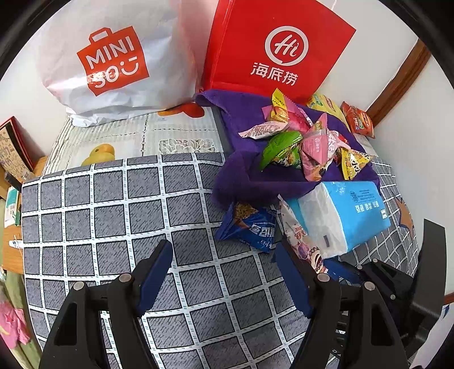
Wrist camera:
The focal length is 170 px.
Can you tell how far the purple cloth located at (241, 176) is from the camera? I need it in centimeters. Roughly 17.5cm.
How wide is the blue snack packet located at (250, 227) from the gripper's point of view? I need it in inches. Roughly 1.6in.
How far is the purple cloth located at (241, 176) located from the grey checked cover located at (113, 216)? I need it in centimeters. Roughly 14.0cm.
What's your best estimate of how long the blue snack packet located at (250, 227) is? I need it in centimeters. Roughly 5.8cm.
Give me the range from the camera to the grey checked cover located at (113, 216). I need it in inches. Roughly 6.1in.
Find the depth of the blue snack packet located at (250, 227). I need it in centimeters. Roughly 17.3cm.
